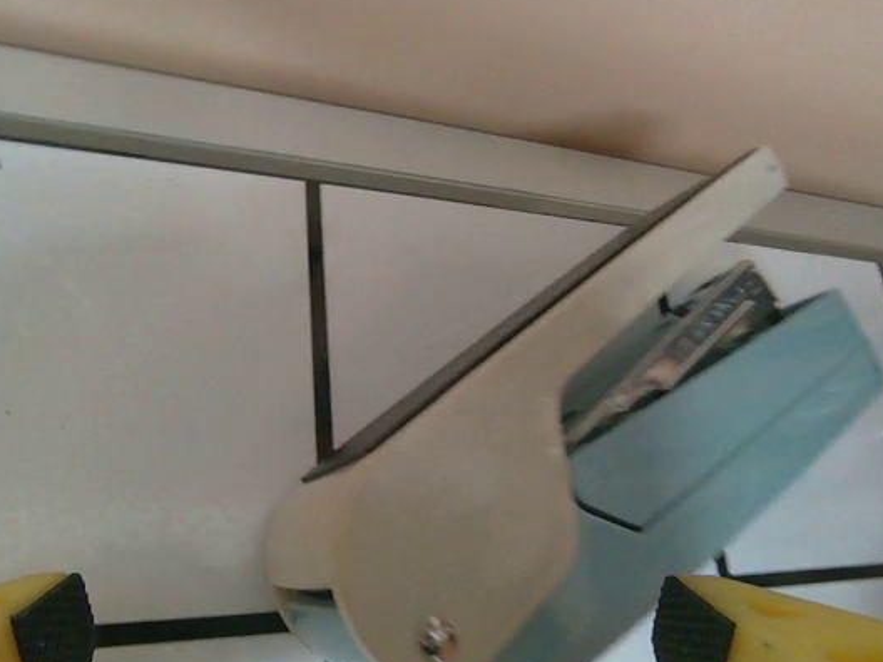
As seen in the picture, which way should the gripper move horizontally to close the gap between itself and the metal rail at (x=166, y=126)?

left

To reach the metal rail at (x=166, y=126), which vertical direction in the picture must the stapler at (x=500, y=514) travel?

up

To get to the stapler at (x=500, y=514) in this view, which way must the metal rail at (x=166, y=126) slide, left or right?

right

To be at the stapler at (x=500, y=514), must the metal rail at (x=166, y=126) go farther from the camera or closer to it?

closer

